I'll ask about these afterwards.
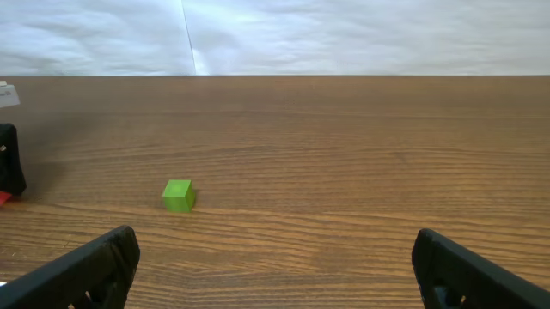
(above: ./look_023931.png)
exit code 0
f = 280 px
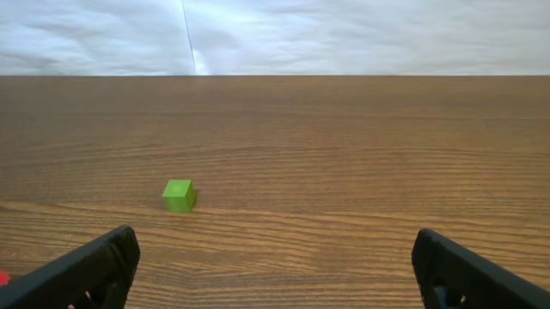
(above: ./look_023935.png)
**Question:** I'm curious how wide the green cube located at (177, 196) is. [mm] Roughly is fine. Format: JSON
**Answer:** {"answer_mm": 35}

